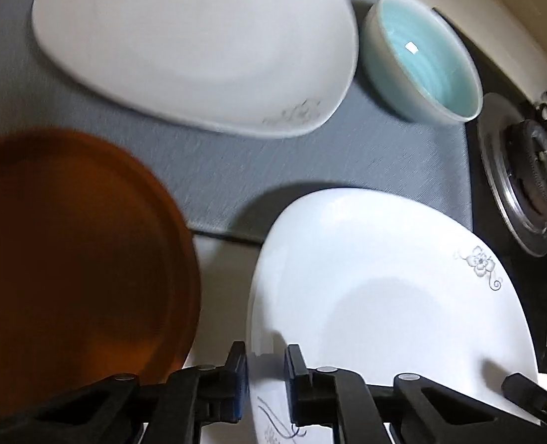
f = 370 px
Which of these two is further from the camera: the orange plate near (47, 274), the blue bowl near (420, 65)?
The blue bowl.
What's the camera's distance to the grey mat near (182, 170)?
189 mm.
Which is farther from the spot the photo was taken from, the surface at (478, 353) or the surface at (200, 281)?
The surface at (478, 353).
